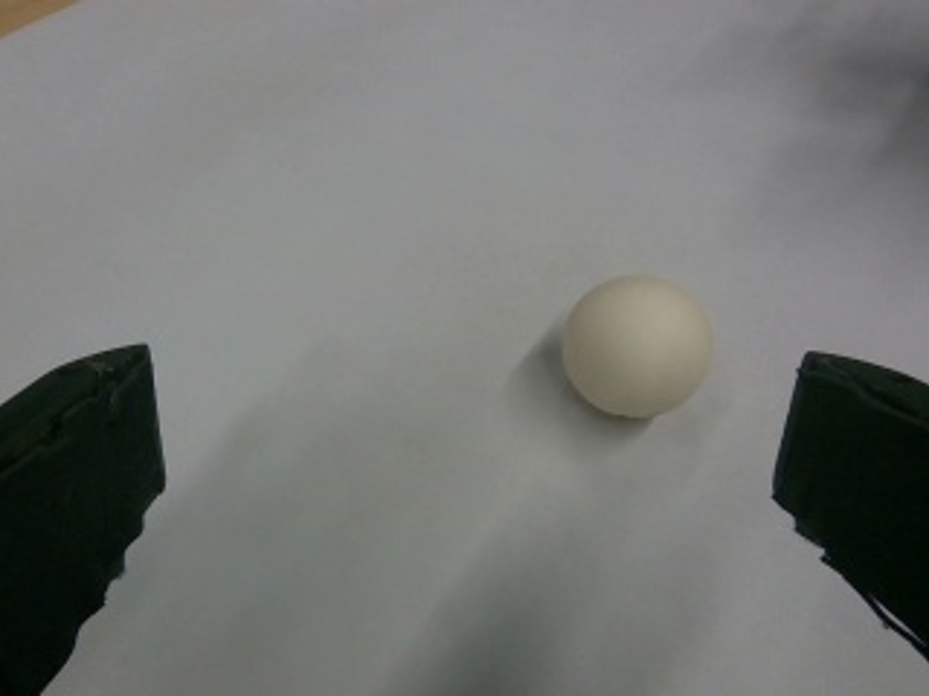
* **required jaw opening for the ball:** 39 millimetres
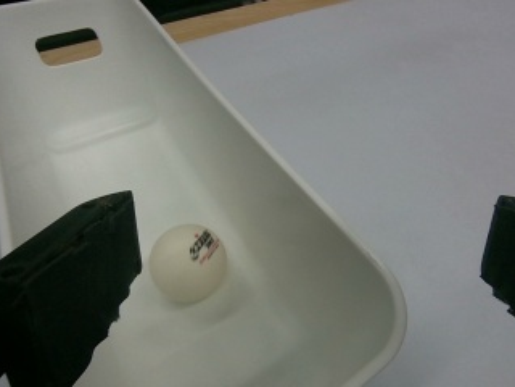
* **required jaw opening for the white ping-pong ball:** 38 millimetres
